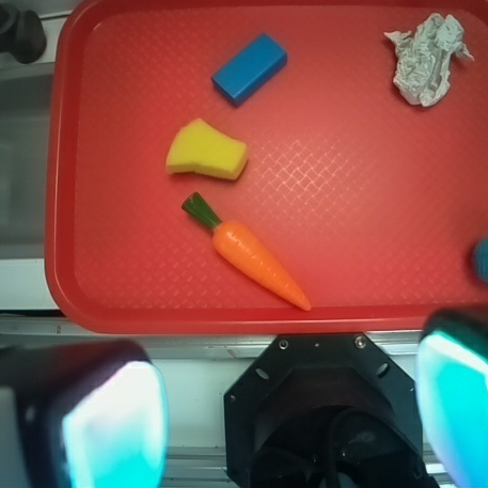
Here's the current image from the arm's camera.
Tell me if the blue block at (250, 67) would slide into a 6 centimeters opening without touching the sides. yes
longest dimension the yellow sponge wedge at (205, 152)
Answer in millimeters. about 59 millimeters
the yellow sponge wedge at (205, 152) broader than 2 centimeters yes
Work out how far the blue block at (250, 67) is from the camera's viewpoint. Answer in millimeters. about 291 millimeters
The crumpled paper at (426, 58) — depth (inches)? about 11.1 inches
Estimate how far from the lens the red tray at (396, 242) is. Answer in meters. about 0.293 meters
